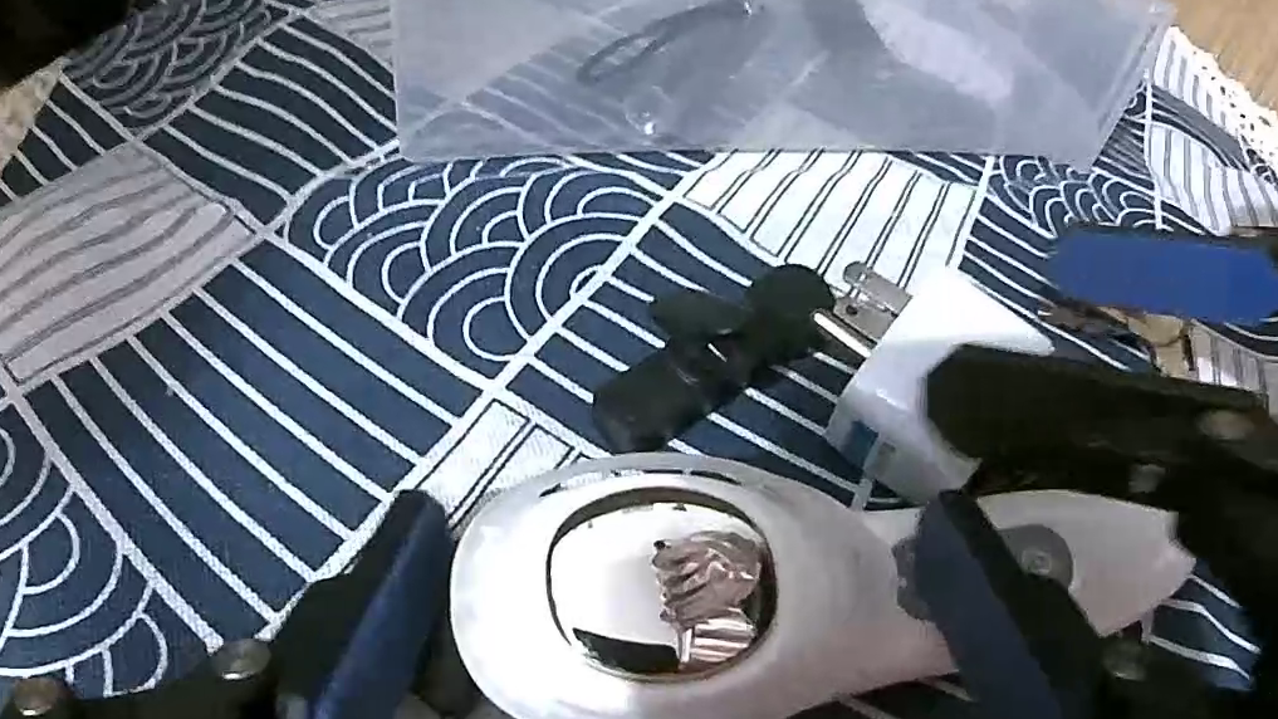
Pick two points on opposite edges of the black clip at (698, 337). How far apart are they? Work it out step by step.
True size ~ 2.6 cm
Edge pixels: (671, 294), (737, 396)
Apparent size = sqrt((737 - 671)**2 + (396 - 294)**2) = 121 px
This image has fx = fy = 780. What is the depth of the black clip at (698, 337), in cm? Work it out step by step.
Distance from the camera = focal length * true size / apparent size = 780 * 2.6 / 121 = 16.8 cm
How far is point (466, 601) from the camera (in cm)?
9.1
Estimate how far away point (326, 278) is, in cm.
16.0
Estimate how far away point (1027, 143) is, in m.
0.26
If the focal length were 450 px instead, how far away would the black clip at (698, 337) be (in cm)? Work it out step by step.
Distance from the camera = focal length * true size / apparent size = 450 * 2.6 / 121 = 9.7 cm
